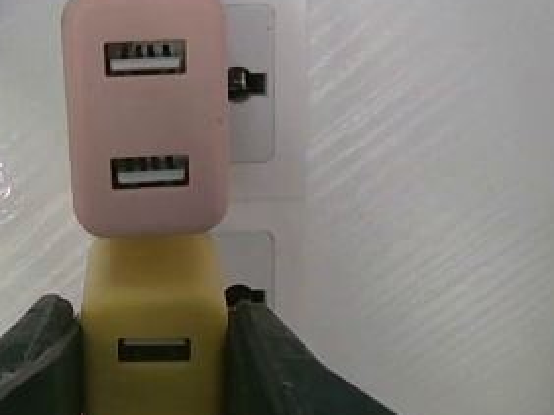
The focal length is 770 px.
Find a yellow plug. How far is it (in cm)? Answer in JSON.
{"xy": [154, 307], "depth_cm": 12.9}
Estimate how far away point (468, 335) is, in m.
0.212
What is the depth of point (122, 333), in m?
0.130
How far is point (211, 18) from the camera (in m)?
0.116
